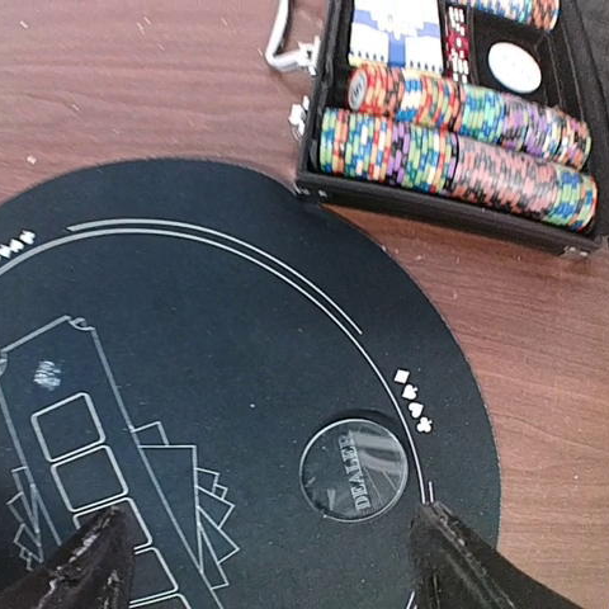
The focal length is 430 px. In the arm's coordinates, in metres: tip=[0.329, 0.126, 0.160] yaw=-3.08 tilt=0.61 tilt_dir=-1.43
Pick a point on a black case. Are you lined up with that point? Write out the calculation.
Black case: at (571, 88)
Going straight down, the gripper lands at: (284, 447)
Error right in the image ≈ 0.224 m
Error up in the image ≈ 0.234 m
Image right, in the arm's axes = (cos(yaw), sin(yaw)) = (cos(-3.08), sin(-3.08)) = (-0.998, -0.062)
Image up, in the arm's axes = (-sin(yaw), cos(yaw)) = (0.062, -0.998)
Move = error right × image right + error up × image up = 0.224 × (-0.998, -0.062) + 0.234 × (0.062, -0.998) = (-0.209, -0.247) m
Target = tip + move = (0.329, 0.126) + (-0.209, -0.247) = (0.120, -0.121) m
Length of the move = √((-0.209)² + (-0.247)²) = 0.324 m
Lined up (within 0.02 m)? 0.324 ≥ 0.02, so no
